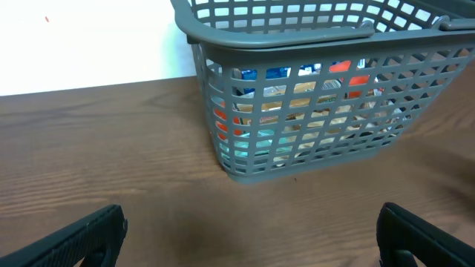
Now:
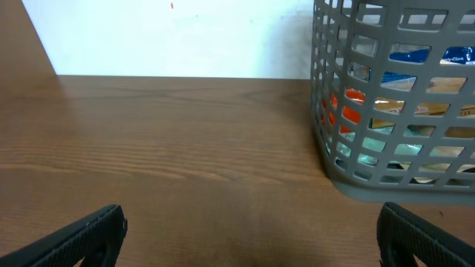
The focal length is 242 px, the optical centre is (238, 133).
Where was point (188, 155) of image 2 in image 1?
[106, 176]
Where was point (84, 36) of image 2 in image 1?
out of view
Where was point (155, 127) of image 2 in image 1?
[65, 155]
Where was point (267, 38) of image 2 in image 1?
[159, 44]
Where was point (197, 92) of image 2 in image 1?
[100, 105]
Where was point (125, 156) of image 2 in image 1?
[41, 192]
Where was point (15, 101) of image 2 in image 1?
out of view
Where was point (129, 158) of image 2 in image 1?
[46, 193]
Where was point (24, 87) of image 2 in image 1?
out of view
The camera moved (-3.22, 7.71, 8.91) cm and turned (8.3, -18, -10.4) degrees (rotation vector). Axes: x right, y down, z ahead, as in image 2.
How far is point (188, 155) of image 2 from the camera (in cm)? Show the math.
In image 1: (106, 176)
Lens distortion: small
With the camera's turn undone = (106, 176) rotated by (-8.3, 18, 10.4) degrees = (182, 190)
Parallax in y = 190 - 155 = 35 px
Pixels from centre = 190 - 133 = 57 px
Depth = (focal length * move down - pixels from centre * move ahead) / parallax = (242 * 7.71 - 57 * 8.91) / 35 = (1865.82 - 507.87) / 35 = 1357.95 / 35 = 38.8 cm
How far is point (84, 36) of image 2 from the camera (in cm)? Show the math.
In image 1: out of view, so can't triangulate
Estimated depth: about 60.6 cm
